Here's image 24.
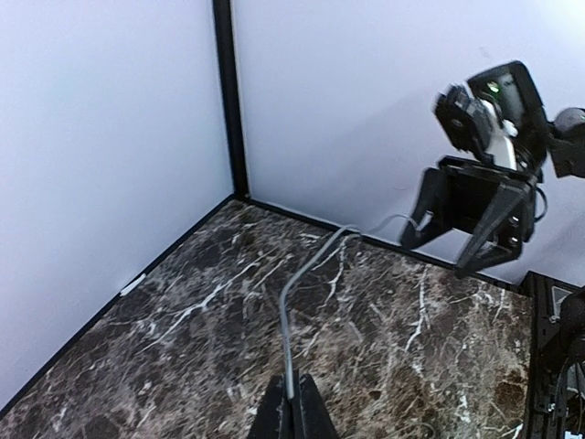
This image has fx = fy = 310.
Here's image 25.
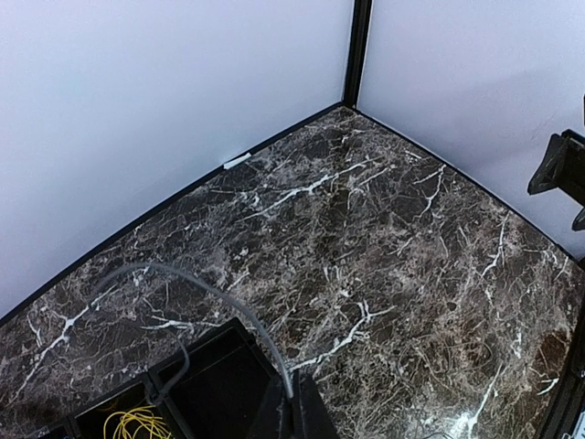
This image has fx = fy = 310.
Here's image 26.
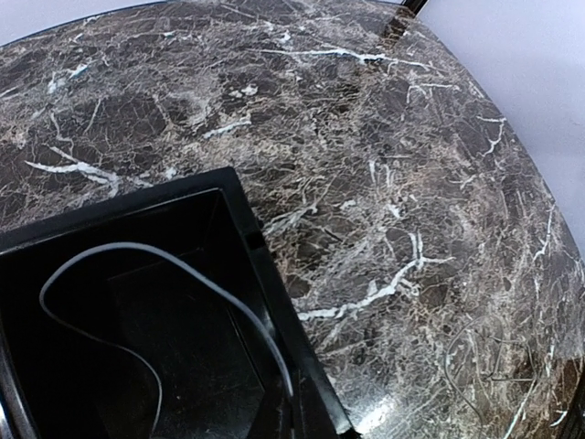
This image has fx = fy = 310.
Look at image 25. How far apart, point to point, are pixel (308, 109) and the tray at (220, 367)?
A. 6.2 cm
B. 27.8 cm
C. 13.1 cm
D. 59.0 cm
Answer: D
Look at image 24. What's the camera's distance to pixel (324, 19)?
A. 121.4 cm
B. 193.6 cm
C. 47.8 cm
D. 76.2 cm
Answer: C
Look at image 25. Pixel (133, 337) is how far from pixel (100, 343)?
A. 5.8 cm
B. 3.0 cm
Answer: A
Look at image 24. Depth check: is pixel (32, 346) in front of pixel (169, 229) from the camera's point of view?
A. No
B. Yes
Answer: B
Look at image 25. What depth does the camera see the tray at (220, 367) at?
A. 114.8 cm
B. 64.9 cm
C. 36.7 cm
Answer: C
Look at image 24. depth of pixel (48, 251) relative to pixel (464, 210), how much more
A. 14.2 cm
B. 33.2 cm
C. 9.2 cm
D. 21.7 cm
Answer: A
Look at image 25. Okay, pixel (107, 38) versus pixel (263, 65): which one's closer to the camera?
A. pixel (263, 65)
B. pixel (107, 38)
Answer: B
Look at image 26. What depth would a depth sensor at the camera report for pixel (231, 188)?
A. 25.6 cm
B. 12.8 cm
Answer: B
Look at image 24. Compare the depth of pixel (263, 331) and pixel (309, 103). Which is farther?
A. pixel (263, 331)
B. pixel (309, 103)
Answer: B
